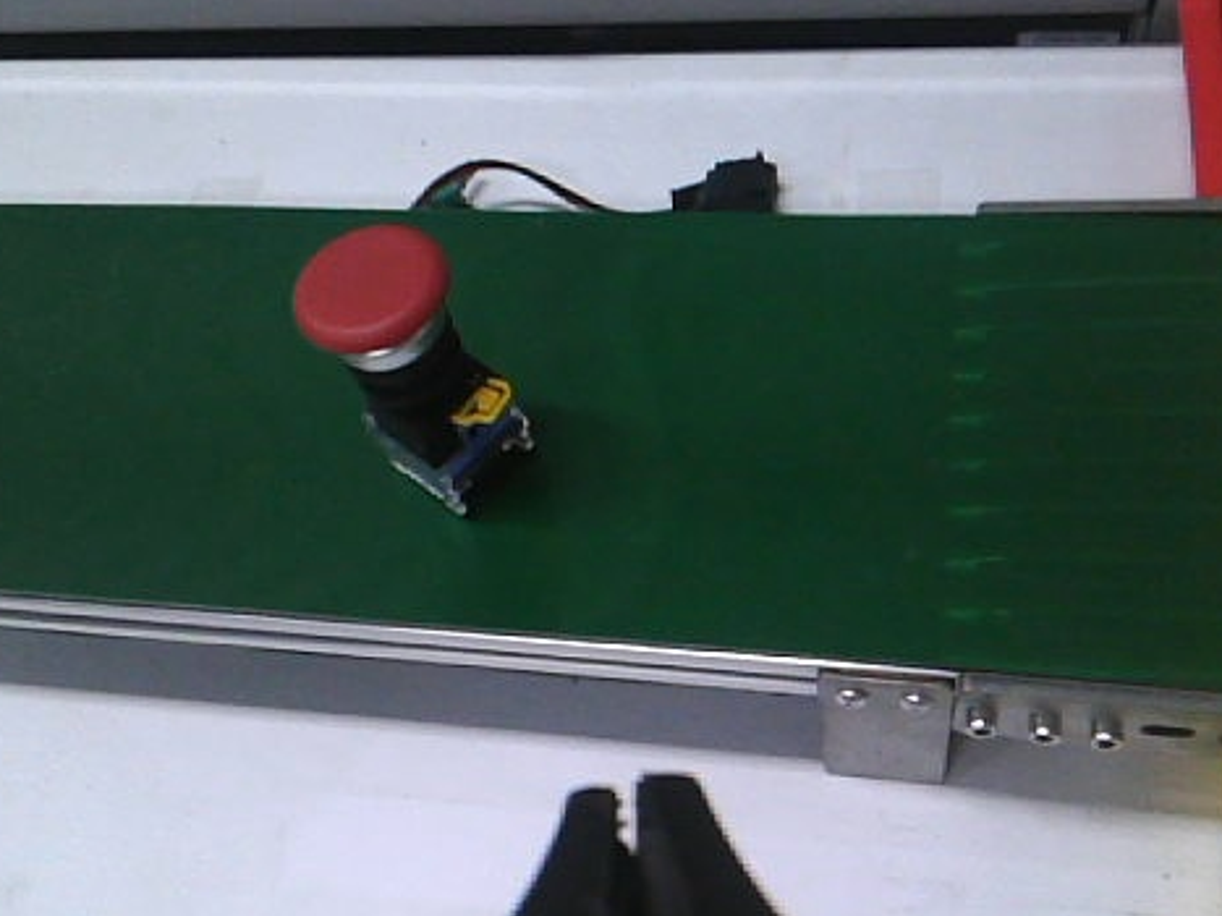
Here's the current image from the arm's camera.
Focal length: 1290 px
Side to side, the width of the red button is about 0.037 meters.
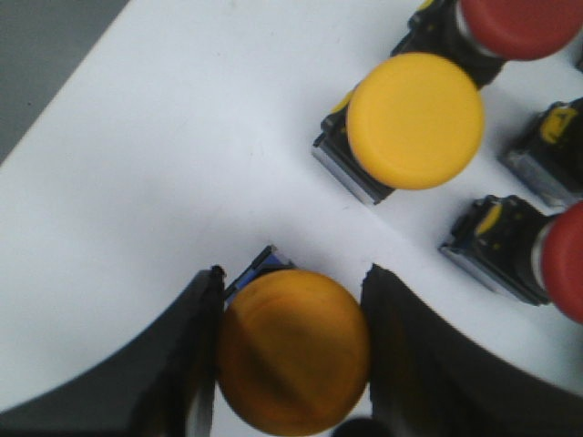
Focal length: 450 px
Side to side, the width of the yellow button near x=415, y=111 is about 0.038 meters.
